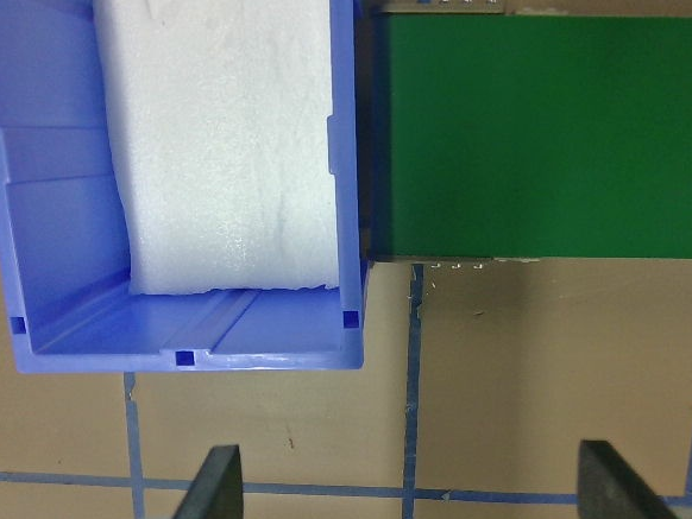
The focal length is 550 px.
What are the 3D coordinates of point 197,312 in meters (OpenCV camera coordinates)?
(-0.102, 0.037, 0.384)

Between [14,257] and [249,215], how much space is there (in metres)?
0.149

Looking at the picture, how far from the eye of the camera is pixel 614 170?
345 millimetres

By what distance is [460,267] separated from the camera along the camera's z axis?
1.428 ft

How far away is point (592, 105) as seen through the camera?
1.110 ft

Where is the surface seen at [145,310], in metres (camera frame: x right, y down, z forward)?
(-0.142, 0.036, 0.395)

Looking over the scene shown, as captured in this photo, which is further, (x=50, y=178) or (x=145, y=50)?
(x=145, y=50)

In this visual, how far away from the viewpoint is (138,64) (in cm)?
38.8

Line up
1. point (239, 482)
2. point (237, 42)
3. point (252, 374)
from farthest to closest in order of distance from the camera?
point (252, 374)
point (237, 42)
point (239, 482)

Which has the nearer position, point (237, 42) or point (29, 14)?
point (29, 14)

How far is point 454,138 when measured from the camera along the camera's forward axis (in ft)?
1.139

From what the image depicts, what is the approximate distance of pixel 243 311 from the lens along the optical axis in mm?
381

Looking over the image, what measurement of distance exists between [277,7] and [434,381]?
309 millimetres

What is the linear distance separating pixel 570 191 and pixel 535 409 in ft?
0.656

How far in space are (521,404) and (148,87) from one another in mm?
379

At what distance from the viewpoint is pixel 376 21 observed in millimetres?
337

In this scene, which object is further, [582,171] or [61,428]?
[61,428]

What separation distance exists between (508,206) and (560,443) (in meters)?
0.232

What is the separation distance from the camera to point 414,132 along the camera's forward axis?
0.348 metres

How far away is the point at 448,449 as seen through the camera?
0.469 meters

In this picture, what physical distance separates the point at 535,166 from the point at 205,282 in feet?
0.814

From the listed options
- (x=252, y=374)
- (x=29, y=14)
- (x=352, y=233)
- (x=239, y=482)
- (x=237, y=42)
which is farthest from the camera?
(x=252, y=374)

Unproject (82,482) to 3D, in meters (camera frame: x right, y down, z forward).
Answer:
(-0.236, 0.201, 0.501)
